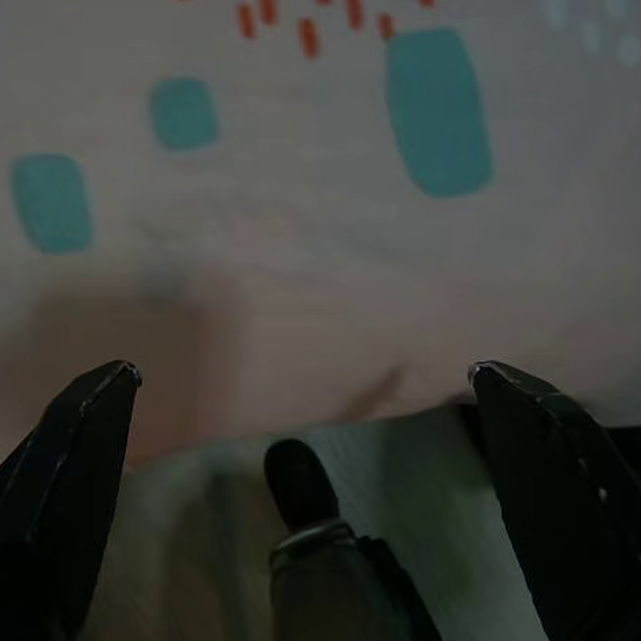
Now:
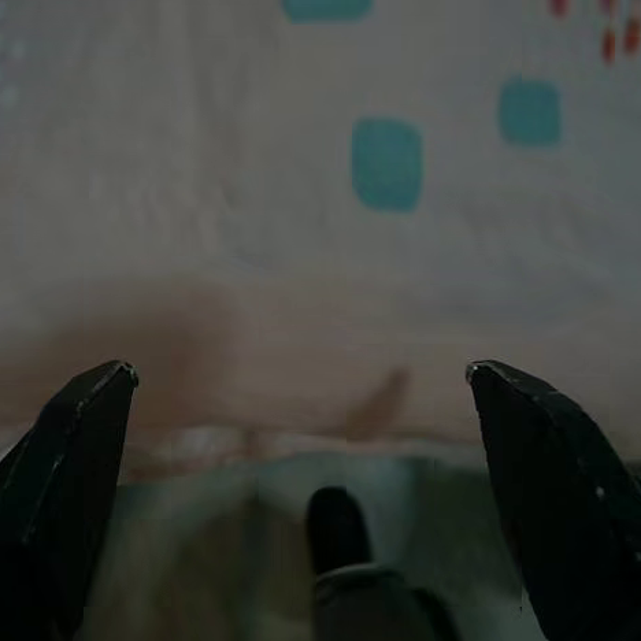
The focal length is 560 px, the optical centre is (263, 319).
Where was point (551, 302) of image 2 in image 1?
[259, 297]
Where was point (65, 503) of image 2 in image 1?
on the gripper
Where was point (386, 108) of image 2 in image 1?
[37, 143]
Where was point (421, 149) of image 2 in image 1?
[84, 178]
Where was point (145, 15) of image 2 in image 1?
out of view
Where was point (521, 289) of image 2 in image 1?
[226, 293]
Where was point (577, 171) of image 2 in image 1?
[247, 161]
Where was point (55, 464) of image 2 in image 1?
on the gripper
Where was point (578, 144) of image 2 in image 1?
[241, 133]
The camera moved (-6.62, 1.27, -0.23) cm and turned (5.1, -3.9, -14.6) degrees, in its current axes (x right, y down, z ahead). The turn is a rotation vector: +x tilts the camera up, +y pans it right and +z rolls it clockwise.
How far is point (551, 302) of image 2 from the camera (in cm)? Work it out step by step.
Match in image 1: (259, 297)
Lens distortion: small
Corrected for the turn = (259, 297) rotated by (-5.1, 3.9, 14.6) degrees = (296, 351)
Disparity in x = 296 − 551 = -255 px
Pixels from centre = 296 − 263 = 33 px
Depth = (focal length × move right − pixels from centre × move ahead) / disparity = (560 × (-6.62) − 33 × (-0.23)) / (-255) = (-3707.2 − (-7.59)) / (-255) = -3699.61 / (-255) = 14.5 cm
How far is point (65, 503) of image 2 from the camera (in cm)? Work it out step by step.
Match in image 1: it moves with the camera, so can't triangulate
Depth ≈ 7.6 cm
